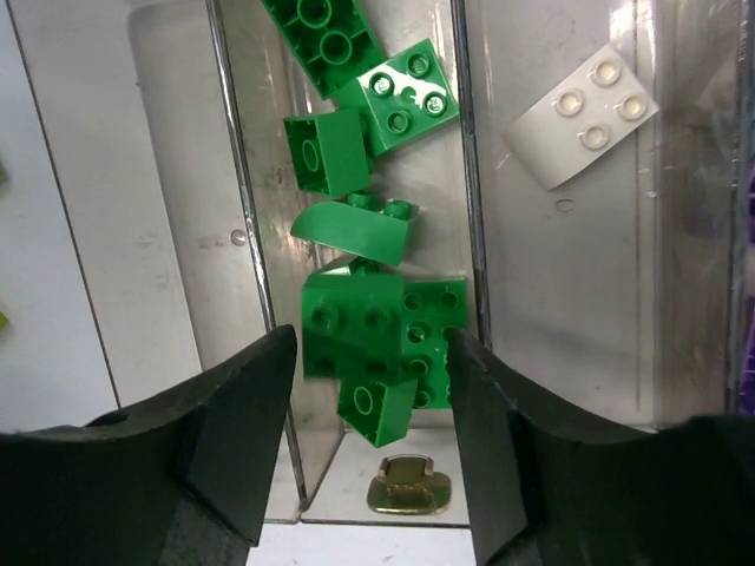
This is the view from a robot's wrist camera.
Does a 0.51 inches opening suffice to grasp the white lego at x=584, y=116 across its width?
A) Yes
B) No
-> B
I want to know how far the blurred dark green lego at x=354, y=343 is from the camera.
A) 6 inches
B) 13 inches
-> A
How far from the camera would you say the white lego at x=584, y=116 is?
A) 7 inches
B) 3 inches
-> A
